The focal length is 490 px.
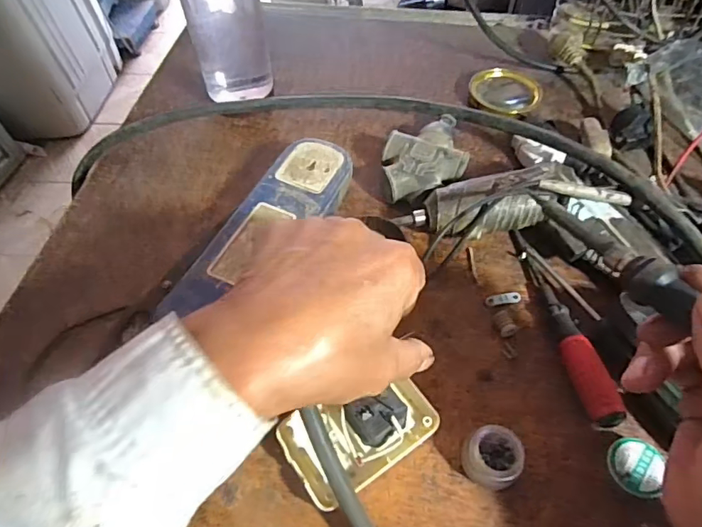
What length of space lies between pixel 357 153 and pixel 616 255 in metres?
0.266

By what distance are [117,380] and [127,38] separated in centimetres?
202.9

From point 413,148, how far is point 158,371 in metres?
0.288

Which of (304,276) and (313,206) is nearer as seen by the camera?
(304,276)

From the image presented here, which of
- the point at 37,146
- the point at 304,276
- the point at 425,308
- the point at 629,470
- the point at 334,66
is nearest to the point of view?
the point at 304,276

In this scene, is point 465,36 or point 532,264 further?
point 465,36

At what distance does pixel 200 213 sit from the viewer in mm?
415

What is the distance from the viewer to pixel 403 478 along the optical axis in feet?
0.982

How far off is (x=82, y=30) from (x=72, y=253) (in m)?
1.559

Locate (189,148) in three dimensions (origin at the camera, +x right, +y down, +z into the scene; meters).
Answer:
(-0.149, -0.105, 0.453)

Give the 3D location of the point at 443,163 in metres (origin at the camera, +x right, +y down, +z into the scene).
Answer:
(0.074, -0.081, 0.402)

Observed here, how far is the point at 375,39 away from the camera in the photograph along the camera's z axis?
0.553m

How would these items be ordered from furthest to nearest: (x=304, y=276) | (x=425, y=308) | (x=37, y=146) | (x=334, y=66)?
1. (x=37, y=146)
2. (x=334, y=66)
3. (x=425, y=308)
4. (x=304, y=276)

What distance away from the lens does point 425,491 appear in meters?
0.296

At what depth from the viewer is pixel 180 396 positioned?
0.616 ft

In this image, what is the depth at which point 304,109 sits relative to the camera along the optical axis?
19.18 inches

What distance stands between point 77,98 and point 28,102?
0.484 ft

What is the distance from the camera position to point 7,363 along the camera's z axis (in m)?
0.345

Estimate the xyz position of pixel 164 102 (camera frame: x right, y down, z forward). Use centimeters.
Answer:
(-18.9, -16.3, 49.7)

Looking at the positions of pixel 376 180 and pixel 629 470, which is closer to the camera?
pixel 629 470

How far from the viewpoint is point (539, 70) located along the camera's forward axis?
1.673ft

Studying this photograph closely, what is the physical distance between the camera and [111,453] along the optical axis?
0.596 ft

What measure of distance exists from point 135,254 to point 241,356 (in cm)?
23.8
